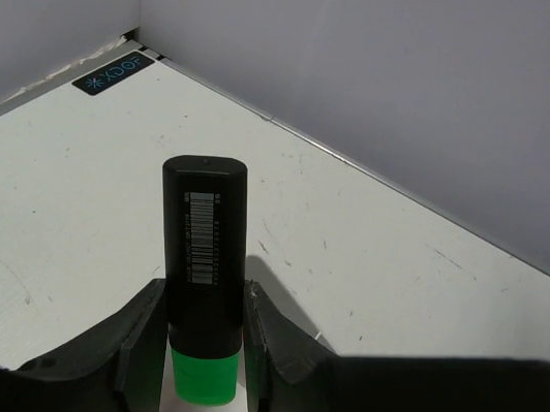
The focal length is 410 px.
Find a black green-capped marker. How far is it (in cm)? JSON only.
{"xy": [204, 186], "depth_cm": 12.0}
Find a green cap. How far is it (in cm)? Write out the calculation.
Location: (206, 382)
Opposite edges: (174, 375), (236, 380)
Span in pixels = √((236 − 174)² + (380 − 375)²) = 62 px
Real span ≈ 2.3 cm
Depth = focal length × real span ÷ span in pixels = 410 × 2.3 ÷ 62 = 15.2 cm
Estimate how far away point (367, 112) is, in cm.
45.9
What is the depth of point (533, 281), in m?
0.40
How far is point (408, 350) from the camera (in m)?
0.33
